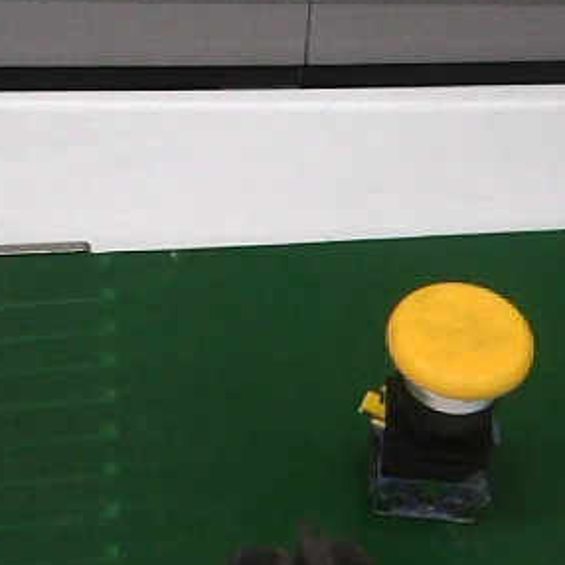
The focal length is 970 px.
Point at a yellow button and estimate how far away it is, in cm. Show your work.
Location: (457, 340)
Endpoints: (388, 341), (532, 341)
Apparent span = 532 - 388 = 144 px
True span ≈ 3.8 cm
Distance = focal length * true span / apparent span = 970 * 3.8 / 144 = 25.6 cm
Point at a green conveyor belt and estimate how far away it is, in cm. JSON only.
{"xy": [80, 425], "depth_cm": 32.1}
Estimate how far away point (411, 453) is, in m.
0.285
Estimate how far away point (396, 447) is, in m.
0.285
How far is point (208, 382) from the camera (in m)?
0.334
